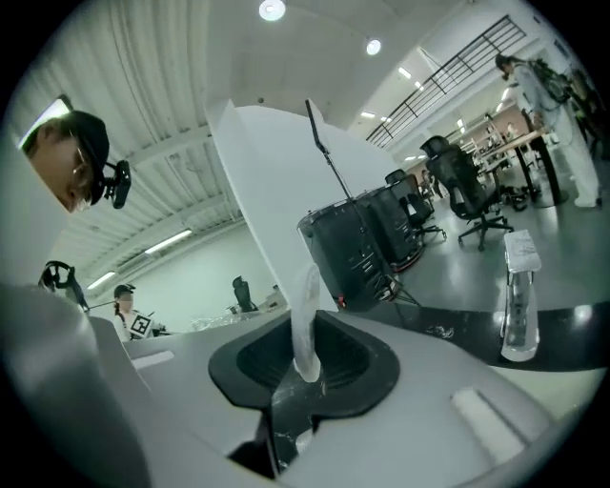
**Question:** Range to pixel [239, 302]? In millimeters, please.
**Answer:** Pixel [239, 302] sits about 2162 mm away.

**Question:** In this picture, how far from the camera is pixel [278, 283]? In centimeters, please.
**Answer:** That's 79.1 cm.

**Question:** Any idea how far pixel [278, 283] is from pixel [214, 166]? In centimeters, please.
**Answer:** 216.6 cm

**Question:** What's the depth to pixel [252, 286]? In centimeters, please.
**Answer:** I'd estimate 384.5 cm.

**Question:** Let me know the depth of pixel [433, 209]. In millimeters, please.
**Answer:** Maybe 1704 mm.

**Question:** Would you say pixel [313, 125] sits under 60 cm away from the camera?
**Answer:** nope

